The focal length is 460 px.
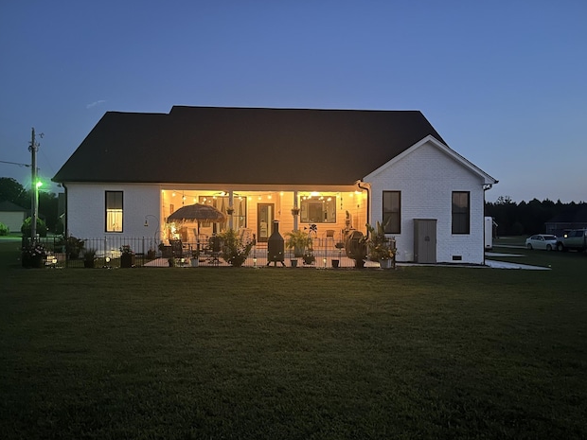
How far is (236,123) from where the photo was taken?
24.5 meters

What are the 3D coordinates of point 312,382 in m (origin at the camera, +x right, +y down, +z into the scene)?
(0.21, 1.77, 4.97)

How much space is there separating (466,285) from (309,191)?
958 cm

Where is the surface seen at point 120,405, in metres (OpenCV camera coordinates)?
(-1.65, 1.78, 4.37)

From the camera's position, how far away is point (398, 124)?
25.2 metres

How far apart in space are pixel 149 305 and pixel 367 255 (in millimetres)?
11170

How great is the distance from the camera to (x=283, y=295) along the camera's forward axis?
415 inches

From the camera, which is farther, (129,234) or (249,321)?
(129,234)

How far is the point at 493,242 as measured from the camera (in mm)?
50690

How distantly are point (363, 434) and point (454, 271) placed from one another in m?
13.4

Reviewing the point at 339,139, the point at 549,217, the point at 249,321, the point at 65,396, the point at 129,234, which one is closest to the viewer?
the point at 65,396

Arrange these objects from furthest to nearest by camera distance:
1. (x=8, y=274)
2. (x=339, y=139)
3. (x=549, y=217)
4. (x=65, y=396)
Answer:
(x=549, y=217)
(x=339, y=139)
(x=8, y=274)
(x=65, y=396)

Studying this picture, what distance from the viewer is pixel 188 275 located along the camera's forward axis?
45.9 ft

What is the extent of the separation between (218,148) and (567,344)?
1851 cm

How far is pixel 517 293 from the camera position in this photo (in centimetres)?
1134

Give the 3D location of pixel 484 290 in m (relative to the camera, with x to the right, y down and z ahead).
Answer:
(4.96, 1.82, 11.87)

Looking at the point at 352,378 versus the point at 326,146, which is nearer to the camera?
the point at 352,378

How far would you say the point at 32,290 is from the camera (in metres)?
11.0

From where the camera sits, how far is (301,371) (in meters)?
5.32

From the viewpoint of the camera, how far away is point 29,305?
921 cm

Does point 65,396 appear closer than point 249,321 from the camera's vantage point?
Yes

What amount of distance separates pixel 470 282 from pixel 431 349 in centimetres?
779

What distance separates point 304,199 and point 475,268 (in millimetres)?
9014
